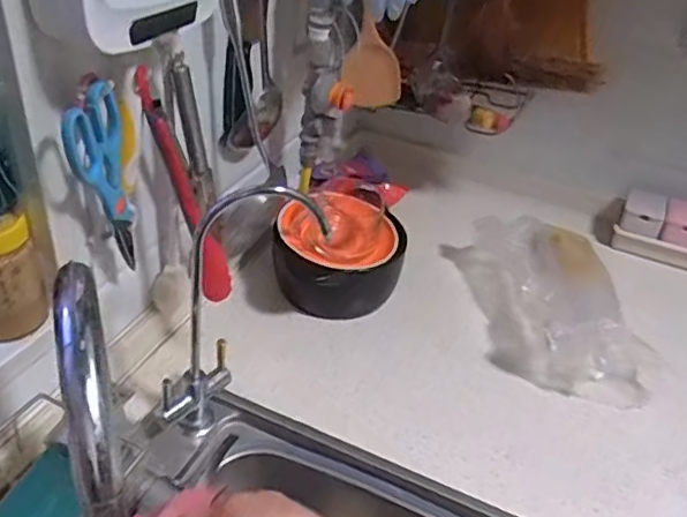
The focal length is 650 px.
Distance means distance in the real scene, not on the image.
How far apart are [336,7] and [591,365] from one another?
521mm

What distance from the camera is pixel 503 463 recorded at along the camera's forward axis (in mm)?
679

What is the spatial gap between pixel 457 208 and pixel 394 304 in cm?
31.1

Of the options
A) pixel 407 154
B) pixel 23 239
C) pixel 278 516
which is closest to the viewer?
pixel 278 516

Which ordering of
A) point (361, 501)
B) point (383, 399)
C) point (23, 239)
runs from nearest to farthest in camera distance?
1. point (23, 239)
2. point (361, 501)
3. point (383, 399)

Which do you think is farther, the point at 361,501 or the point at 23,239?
the point at 361,501

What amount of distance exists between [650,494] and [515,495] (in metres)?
0.14

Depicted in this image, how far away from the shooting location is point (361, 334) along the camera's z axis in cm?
82.2

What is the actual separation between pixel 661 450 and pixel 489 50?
559 millimetres

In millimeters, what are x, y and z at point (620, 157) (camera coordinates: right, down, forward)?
(453, -165, 1054)

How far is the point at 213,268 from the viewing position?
674 millimetres

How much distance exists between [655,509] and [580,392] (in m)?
0.15

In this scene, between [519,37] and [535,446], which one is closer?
[535,446]

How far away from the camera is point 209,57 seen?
726 mm

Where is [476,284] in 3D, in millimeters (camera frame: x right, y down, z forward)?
(191, 37, 927)

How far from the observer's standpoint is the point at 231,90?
759 millimetres

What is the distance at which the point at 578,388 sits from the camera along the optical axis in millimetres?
773

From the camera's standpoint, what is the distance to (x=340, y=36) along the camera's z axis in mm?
929

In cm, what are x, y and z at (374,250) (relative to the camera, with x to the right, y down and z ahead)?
(4.0, -1.0, 85.3)

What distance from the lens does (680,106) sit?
104.3 centimetres

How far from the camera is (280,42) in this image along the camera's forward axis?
87.1 cm

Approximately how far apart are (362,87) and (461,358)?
447 mm

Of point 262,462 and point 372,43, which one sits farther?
point 372,43
